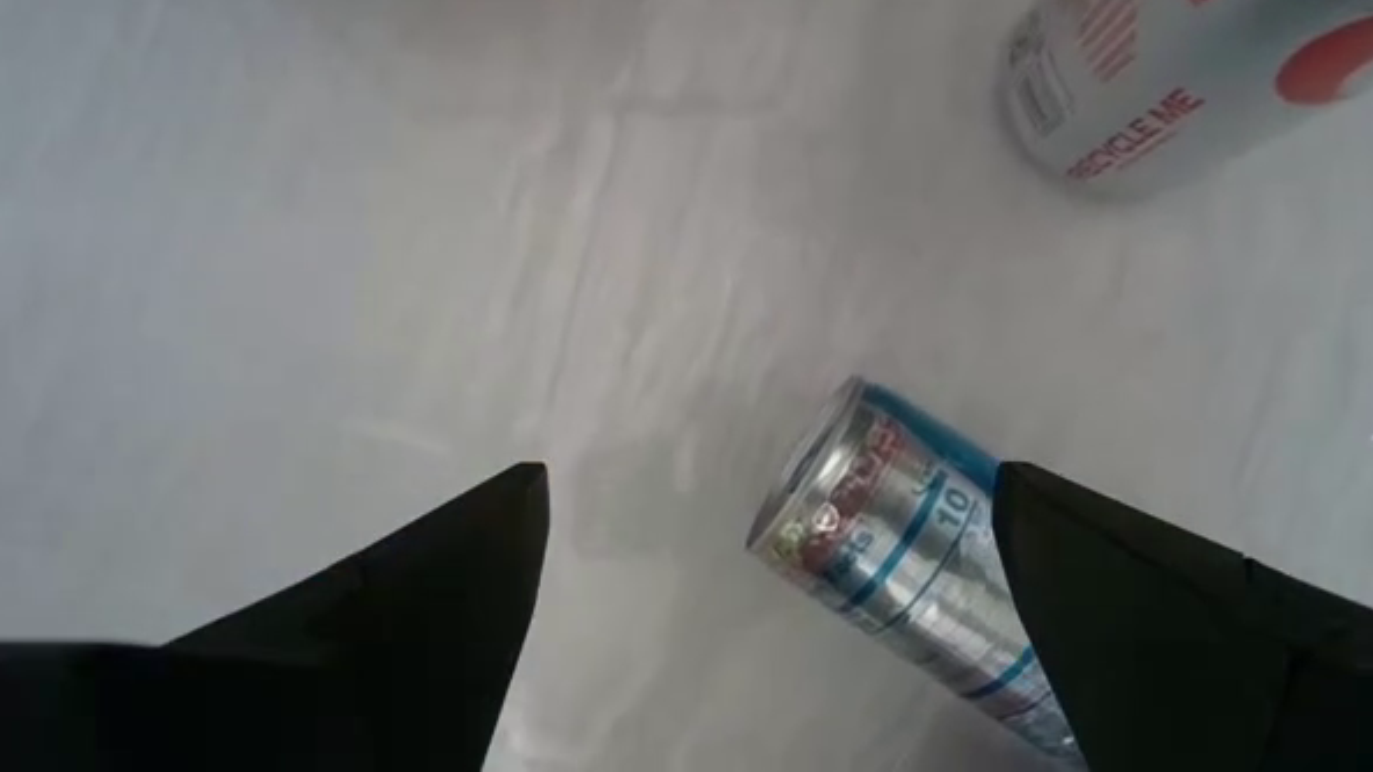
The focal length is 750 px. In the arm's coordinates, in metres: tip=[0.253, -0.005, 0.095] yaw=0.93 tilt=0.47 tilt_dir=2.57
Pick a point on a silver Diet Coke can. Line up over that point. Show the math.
Silver Diet Coke can: pixel (1190, 40)
Going straight down, the gripper lands at: (745, 473)
Gap right in the picture ≈ 0.082 m
Gap up in the picture ≈ 0.082 m
Picture right, in the arm's axes = (cos(yaw), sin(yaw)) = (cos(0.93), sin(0.93)) = (0.598, 0.802)
Picture up, in the arm's axes = (-sin(yaw), cos(yaw)) = (-0.802, 0.598)
Move = gap right * picture right + gap up * picture up = 0.082 * (0.598, 0.802) + 0.082 * (-0.802, 0.598) = (-0.017, 0.115) m
Target = tip + move = (0.253, -0.005) + (-0.017, 0.115) = (0.236, 0.110) m
Distance to move = sqrt((-0.017)^2 + 0.115^2) = 0.116 m
Lined up already (within 0.02 m)? 0.116 >= 0.02, so no
